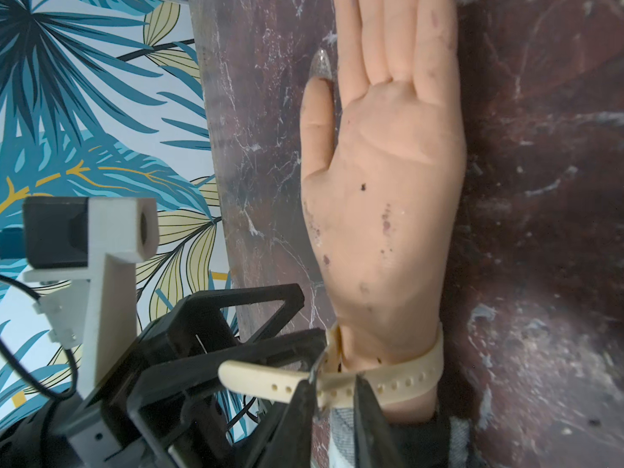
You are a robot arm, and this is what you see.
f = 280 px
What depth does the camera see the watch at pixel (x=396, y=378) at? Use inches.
Approx. 4.3 in
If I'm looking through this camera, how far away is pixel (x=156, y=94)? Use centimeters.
Approx. 61.5 cm
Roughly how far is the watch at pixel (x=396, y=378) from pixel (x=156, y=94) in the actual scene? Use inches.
Approx. 27.5 in
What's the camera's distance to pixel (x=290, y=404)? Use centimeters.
Approx. 8.2 cm
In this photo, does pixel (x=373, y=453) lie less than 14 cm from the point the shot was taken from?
Yes
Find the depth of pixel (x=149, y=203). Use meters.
Approx. 0.156 m
